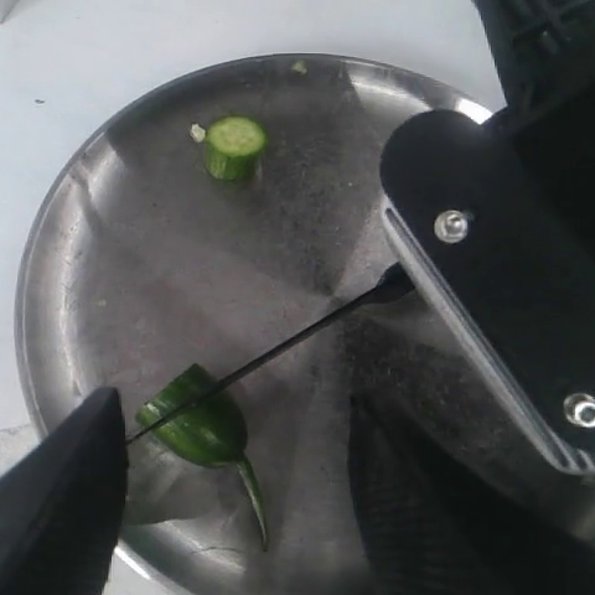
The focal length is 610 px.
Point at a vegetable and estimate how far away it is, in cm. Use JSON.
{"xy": [234, 136], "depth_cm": 28.6}
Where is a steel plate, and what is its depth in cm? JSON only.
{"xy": [160, 267], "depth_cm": 26.8}
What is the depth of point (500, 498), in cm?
8.0
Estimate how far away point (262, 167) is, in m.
0.298
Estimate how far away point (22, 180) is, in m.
0.284
